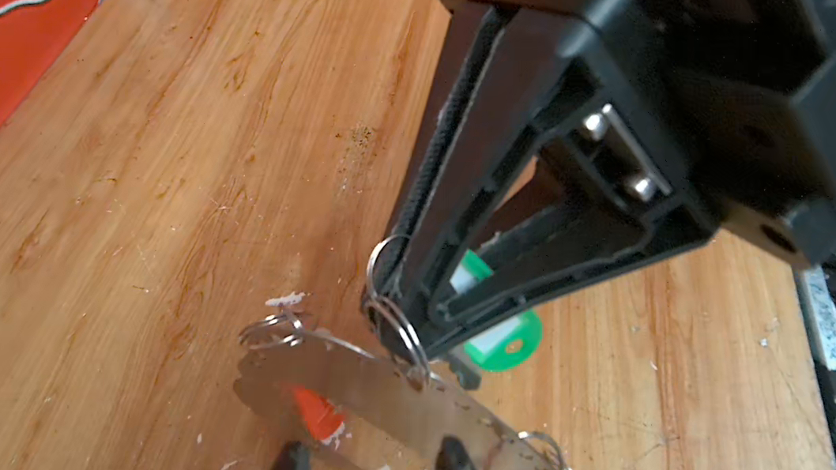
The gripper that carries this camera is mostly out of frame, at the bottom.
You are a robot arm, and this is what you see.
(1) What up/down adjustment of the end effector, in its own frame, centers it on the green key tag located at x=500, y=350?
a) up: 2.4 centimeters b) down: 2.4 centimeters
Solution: b
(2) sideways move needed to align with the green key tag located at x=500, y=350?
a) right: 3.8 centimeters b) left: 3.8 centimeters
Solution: a
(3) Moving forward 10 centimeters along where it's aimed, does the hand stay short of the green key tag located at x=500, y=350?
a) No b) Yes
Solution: a
